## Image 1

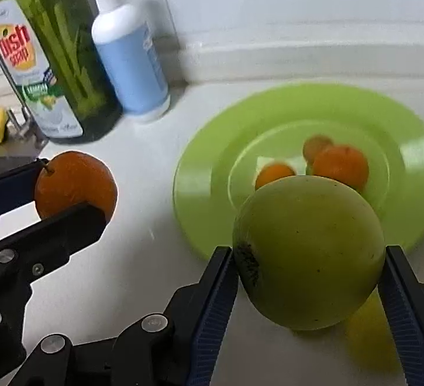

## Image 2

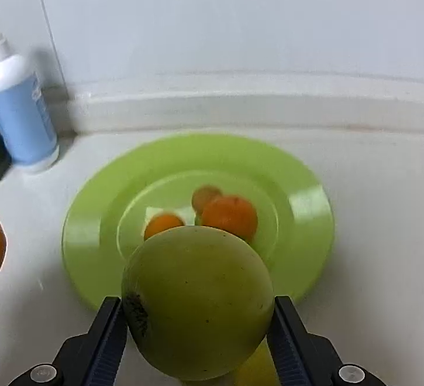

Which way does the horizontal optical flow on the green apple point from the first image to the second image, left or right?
left
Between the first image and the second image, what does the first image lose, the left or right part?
right
